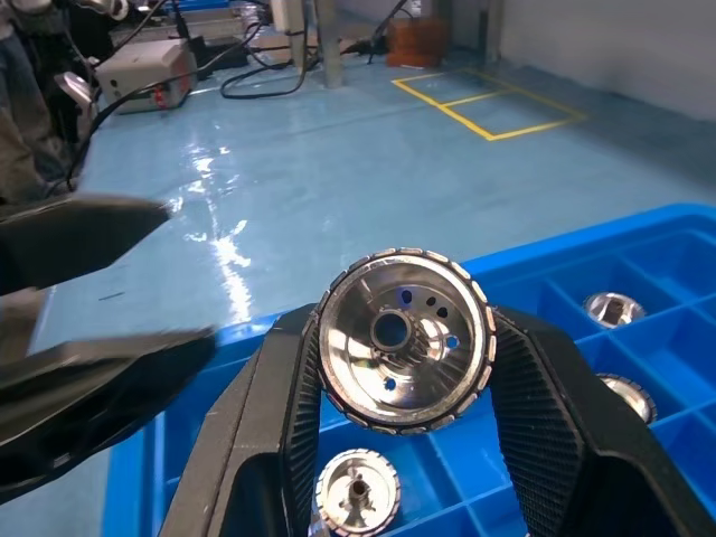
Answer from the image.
Q: Is the spot at pixel (x=289, y=514) nearer than 100 millimetres to the camera or not? Format: JSON
A: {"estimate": true}
Q: At what distance from the camera does the spot at pixel (x=674, y=276) appear (millimetres)? Format: JSON
A: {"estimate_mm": 279}
Q: Seen from the camera, which is farther off, the spot at pixel (x=163, y=463) or the spot at pixel (x=29, y=402)? Format: JSON
A: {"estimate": "spot at pixel (x=163, y=463)"}
